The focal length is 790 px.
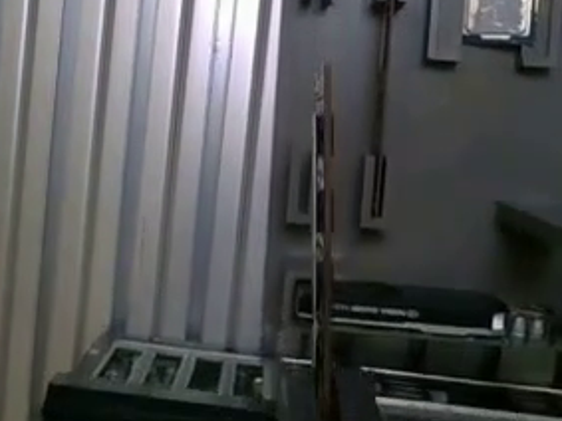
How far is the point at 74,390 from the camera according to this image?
0.911 feet

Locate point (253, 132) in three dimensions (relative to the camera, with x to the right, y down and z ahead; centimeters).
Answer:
(-1.4, -4.1, 40.5)

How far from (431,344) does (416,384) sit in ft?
0.104

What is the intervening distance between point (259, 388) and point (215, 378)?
0.020 meters

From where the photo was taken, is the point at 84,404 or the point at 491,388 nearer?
the point at 84,404

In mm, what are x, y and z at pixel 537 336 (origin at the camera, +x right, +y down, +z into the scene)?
(108, 53, 336)

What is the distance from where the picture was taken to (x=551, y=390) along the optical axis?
40.9cm

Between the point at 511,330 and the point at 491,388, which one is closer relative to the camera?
the point at 511,330

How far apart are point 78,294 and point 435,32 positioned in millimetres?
226

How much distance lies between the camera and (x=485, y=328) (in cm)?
33.5

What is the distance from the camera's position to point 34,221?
15.98 inches

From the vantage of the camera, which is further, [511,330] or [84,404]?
[511,330]

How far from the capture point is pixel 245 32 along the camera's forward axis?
39.7 cm

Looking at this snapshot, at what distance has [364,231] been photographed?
400mm

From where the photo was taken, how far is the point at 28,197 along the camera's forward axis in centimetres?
40.4

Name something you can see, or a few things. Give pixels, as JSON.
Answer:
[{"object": "ram", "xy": [322, 191]}]

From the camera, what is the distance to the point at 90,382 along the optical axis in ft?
0.932

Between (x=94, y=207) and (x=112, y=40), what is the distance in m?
0.086
